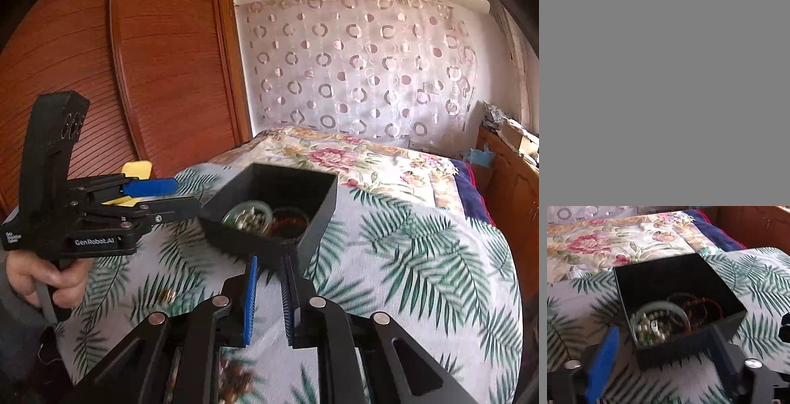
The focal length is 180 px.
Q1. depth check: the point at (555, 376) beyond the floral quilt at (610, 246)? Reply YES or NO.
A1. NO

Q2. I'm trying to figure out if the point at (722, 401) or the black open box at (725, 297) is closer to the camera. Which? Reply in plain English.
A2. The point at (722, 401) is nearer.

Q3. Who's closer to the camera, the point at (746, 237) or the point at (565, 345)? Reply in plain English.
A3. It looks like the point at (565, 345) is nearer.

Q4. how far is it the black open box at (725, 297) to the floral quilt at (610, 246)
In cm, please. Roughly is fine. Reply in plain English.
A4. approx 87 centimetres

Q5. distance camera the point at (767, 215)
In cm, please. Roughly is fine. Reply in plain English.
A5. Close to 121 centimetres.

Q6. Estimate depth: the point at (694, 267). In cm, please. Roughly is fine. Reply in plain English.
A6. Estimated at 27 centimetres.

Q7. The point at (559, 239) — depth? In cm, please. Roughly is fine. Reply in plain English.
A7. About 97 centimetres from the camera.

